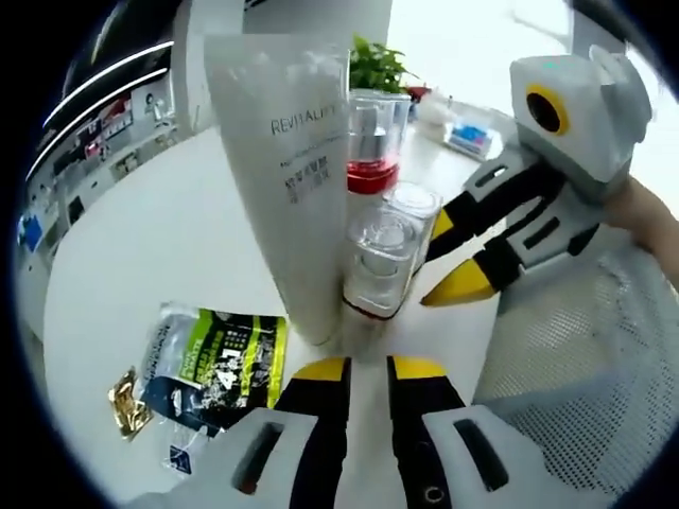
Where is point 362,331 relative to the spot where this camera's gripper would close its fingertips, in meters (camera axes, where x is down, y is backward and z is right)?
(0.009, -0.059, 0.004)

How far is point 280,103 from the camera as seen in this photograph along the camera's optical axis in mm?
45

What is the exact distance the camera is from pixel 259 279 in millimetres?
210

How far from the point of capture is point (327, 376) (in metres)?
0.086

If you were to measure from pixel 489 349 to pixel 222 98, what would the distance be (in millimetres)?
236

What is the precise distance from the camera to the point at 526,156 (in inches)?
4.11

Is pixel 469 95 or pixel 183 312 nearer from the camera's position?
pixel 183 312

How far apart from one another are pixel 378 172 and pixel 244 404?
18.1 cm

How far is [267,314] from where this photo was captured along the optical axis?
0.185 m

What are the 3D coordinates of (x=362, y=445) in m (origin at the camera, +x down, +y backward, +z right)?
(0.130, -0.118, 0.001)

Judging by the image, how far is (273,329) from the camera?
173 mm

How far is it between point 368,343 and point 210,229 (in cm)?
25.4

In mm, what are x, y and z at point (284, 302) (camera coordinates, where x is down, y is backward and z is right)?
(21, -104, -37)

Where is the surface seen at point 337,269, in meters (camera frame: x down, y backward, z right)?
(0.004, -0.105, -0.011)

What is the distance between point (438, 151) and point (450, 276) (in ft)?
1.743

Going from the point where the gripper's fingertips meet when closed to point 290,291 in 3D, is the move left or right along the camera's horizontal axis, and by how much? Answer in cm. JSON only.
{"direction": "left", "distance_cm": 2.8}

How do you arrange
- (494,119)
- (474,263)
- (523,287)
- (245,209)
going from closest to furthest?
(245,209), (474,263), (523,287), (494,119)

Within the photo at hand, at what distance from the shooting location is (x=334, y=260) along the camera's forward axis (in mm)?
99

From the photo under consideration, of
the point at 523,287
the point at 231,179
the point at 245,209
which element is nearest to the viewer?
the point at 245,209

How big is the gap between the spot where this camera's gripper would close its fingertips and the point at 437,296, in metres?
0.058

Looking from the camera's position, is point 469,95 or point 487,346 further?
point 469,95

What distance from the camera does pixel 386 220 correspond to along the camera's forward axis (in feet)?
0.300

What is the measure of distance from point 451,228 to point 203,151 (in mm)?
725

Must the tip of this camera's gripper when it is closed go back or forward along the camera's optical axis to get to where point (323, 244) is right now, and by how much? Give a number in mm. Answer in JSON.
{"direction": "back", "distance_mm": 37}

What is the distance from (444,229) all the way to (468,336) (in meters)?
0.109

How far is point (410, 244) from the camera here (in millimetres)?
85
